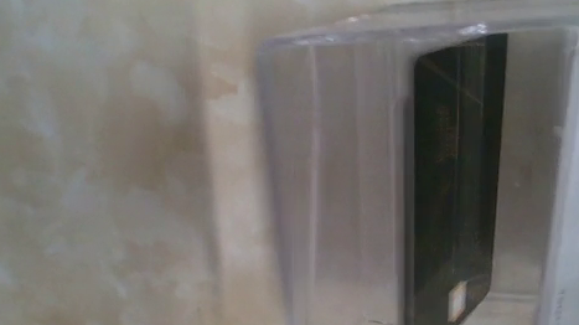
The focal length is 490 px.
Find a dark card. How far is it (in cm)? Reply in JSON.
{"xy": [458, 80], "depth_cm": 15.6}
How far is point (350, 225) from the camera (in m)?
0.19
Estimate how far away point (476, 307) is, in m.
0.19
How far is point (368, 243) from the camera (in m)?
0.19
